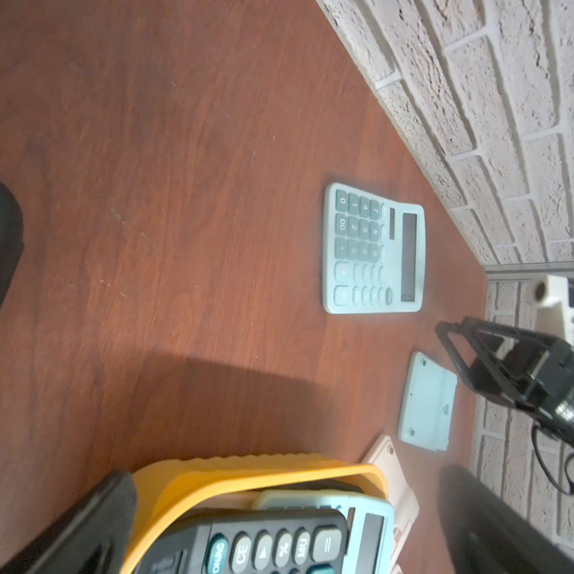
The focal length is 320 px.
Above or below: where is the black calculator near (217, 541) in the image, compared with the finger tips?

below

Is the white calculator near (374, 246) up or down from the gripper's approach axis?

down

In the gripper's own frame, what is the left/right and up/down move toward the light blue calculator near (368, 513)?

59 mm to the right / 157 mm down

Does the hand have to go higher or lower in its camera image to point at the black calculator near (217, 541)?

down

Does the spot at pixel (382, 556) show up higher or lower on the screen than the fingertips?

lower

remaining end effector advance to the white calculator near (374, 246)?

around 275 mm

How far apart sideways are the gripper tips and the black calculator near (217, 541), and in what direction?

37 mm to the left

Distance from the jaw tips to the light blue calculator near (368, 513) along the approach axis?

around 84 mm

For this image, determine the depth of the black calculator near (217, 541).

around 166 mm

